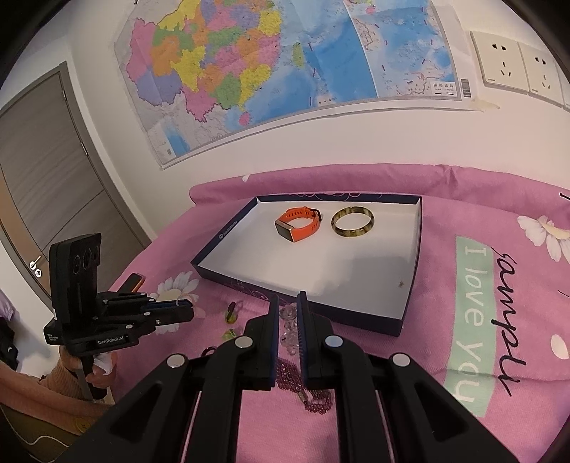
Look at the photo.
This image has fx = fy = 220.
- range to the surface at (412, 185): 30.0 cm.
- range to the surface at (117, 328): 14.2 cm.
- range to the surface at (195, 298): 29.5 cm.
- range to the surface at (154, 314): 17.9 cm.
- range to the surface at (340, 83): 26.9 cm.
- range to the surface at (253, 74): 31.6 cm.
